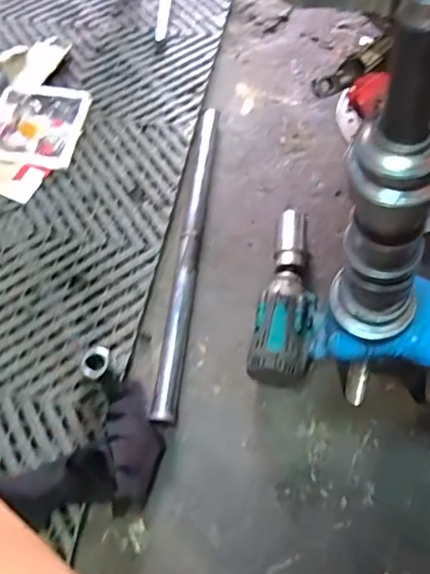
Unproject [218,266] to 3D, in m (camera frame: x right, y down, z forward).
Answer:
(0.004, -0.028, 0.678)

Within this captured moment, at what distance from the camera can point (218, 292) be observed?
26.11 inches

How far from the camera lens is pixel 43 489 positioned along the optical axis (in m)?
0.549

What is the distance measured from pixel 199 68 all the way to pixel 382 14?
1.109 ft

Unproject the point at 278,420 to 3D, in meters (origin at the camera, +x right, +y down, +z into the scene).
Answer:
(0.071, 0.143, 0.602)

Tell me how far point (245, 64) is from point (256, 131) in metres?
0.144

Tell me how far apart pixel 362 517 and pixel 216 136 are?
0.515 m

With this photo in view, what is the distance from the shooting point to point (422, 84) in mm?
207

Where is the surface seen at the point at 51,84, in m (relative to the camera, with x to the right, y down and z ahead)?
(-0.257, -0.320, 0.818)

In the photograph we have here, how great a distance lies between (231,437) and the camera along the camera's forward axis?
0.598 metres

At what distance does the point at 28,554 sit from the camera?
233mm

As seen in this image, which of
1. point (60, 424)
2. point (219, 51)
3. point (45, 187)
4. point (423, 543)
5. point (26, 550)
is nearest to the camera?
point (26, 550)

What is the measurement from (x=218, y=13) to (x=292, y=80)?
191 millimetres

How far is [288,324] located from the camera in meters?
0.586

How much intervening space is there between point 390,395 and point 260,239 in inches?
9.74

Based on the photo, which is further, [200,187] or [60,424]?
[200,187]

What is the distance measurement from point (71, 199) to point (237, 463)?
0.402 meters

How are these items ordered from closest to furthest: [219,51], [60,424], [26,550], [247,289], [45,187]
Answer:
[26,550] < [60,424] < [247,289] < [45,187] < [219,51]

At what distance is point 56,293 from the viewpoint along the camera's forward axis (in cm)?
67.3

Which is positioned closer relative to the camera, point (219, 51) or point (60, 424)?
point (60, 424)

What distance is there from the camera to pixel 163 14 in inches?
34.95

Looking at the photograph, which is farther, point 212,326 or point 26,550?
point 212,326

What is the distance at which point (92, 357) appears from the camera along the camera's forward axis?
23.56 inches
